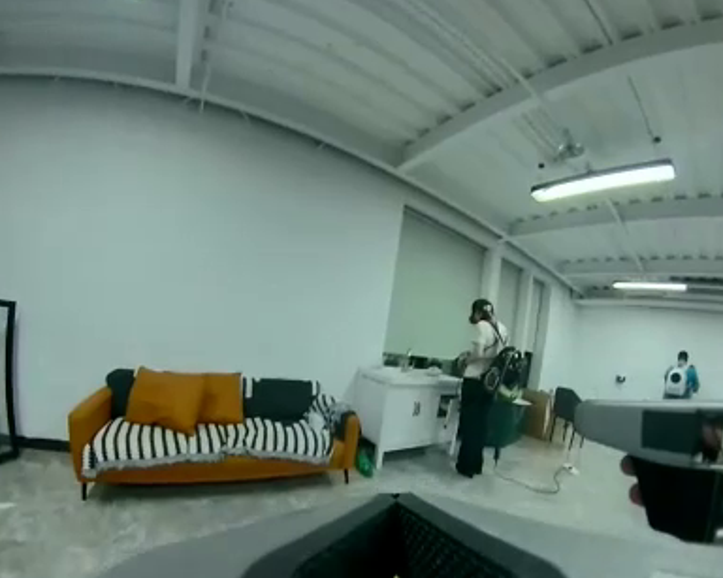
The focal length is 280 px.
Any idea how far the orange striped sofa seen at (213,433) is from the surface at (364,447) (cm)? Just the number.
128.2

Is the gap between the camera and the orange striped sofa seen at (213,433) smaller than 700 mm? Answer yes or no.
No

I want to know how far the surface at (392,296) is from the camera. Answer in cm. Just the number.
281.5

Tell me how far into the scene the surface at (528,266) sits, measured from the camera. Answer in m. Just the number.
3.890

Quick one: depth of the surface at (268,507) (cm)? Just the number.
130.0

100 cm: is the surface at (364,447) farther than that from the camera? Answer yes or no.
Yes

